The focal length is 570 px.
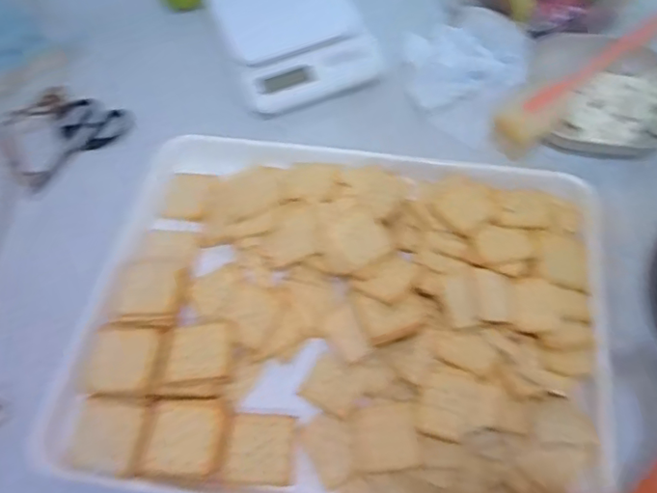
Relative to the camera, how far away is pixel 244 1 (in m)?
0.600

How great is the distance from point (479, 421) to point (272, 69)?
38.3 centimetres

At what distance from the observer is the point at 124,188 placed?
57.1 centimetres

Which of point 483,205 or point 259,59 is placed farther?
point 259,59

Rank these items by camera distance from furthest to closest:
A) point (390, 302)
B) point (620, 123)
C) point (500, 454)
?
point (620, 123) > point (390, 302) > point (500, 454)

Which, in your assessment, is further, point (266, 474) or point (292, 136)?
point (292, 136)

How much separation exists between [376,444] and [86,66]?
485mm

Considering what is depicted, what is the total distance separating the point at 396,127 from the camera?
0.550 meters

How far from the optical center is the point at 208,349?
0.442 meters

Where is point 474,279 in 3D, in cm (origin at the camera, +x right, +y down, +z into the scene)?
(11.6, 2.4, 43.9)

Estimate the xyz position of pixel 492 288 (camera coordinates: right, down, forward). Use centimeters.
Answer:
(12.9, 3.1, 43.4)

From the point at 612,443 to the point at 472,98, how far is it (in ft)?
1.068

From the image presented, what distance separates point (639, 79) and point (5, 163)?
0.609 metres

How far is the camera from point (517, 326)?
0.419 meters

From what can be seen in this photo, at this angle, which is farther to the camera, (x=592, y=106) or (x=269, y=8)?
(x=269, y=8)

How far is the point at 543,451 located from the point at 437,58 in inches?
14.97

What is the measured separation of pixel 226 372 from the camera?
436mm

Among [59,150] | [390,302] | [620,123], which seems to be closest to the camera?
[390,302]

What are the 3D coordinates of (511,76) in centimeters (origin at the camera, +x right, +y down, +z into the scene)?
(18.5, -17.1, 54.0)

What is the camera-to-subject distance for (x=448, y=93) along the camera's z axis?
0.553 meters

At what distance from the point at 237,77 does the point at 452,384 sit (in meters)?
0.360

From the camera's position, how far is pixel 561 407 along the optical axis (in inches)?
15.88

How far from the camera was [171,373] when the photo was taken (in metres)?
0.431
